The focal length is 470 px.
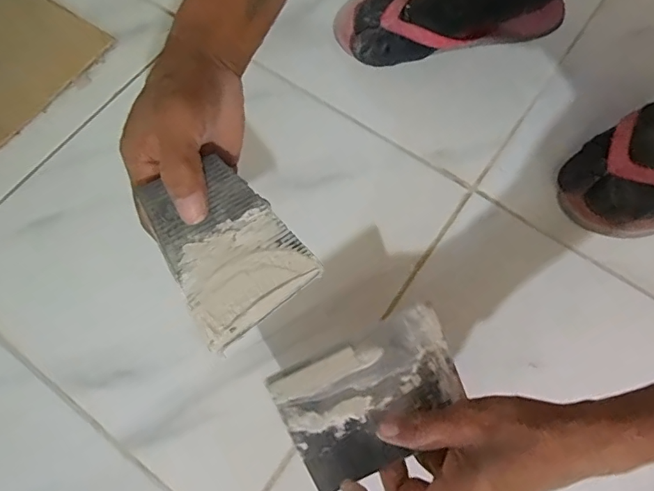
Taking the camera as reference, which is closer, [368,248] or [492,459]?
[492,459]

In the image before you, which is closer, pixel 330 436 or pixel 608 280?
pixel 330 436

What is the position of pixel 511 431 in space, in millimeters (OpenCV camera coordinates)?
(111, 112, 283)

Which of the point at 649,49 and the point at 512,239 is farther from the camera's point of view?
the point at 649,49

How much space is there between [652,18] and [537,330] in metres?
0.434

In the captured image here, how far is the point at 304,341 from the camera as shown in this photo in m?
0.449

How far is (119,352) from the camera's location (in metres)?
0.449

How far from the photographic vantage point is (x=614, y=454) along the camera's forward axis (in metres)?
0.269

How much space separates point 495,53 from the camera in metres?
0.589

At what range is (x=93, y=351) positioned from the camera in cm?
44.8

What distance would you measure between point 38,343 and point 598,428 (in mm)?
467

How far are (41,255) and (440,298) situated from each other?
405 mm

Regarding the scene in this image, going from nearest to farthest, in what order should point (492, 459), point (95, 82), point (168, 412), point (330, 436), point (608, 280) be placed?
point (492, 459), point (330, 436), point (168, 412), point (608, 280), point (95, 82)

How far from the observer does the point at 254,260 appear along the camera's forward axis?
292mm

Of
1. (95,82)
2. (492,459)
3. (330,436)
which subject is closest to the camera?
(492,459)

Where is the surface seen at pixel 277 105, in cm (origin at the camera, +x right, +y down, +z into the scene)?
(-5.7, -16.0, 53.6)

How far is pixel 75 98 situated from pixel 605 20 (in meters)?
0.655

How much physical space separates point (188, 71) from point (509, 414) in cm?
28.9

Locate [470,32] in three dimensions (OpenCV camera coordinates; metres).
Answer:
(0.164, -0.244, 0.537)

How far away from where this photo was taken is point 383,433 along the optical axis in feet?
1.077

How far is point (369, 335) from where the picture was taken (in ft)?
1.207

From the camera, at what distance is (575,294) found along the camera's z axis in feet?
1.535

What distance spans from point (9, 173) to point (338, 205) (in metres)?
0.364
